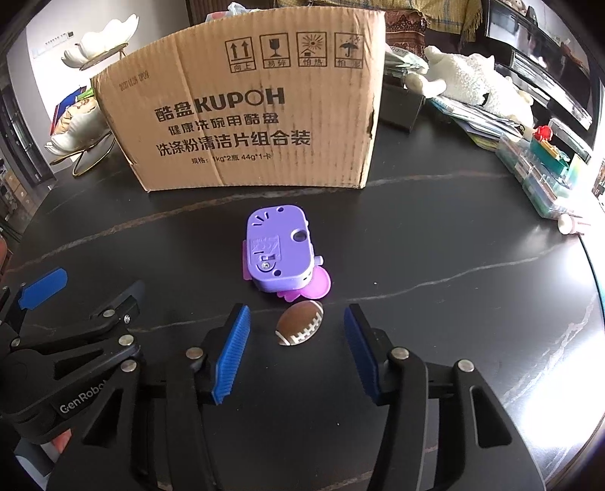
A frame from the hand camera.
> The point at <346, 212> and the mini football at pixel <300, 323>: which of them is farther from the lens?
The point at <346, 212>, I'd say.
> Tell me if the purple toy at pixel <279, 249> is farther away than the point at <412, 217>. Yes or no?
No
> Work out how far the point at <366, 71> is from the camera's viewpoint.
It's about 10.8 cm away.
